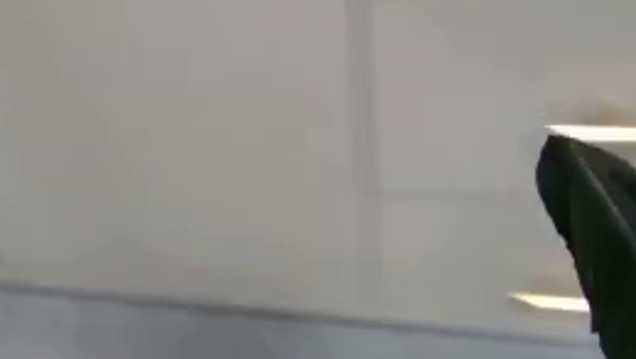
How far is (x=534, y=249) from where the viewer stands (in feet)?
2.286

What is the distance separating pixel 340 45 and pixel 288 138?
0.103 meters

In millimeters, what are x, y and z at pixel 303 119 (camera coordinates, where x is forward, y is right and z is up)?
(608, -13, 44)

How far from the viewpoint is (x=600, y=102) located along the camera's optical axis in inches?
22.16

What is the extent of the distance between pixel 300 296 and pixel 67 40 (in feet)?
1.164

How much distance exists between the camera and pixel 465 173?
24.95 inches

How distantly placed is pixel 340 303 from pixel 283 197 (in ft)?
0.549

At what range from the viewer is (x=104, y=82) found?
0.603 metres

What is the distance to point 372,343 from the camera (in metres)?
0.942

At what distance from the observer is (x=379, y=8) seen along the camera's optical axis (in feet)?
1.714

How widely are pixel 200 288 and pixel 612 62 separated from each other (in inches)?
17.90

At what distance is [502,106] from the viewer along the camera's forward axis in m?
0.577

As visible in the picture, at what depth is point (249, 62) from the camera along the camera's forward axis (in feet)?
1.873

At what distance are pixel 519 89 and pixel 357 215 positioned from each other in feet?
0.602

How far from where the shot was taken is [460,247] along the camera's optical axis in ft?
2.315

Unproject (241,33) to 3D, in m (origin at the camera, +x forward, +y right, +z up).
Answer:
(0.551, -0.052, 0.098)

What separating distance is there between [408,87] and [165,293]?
1.313 ft

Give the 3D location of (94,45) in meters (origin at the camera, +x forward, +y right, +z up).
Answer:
(0.573, -0.161, 0.097)
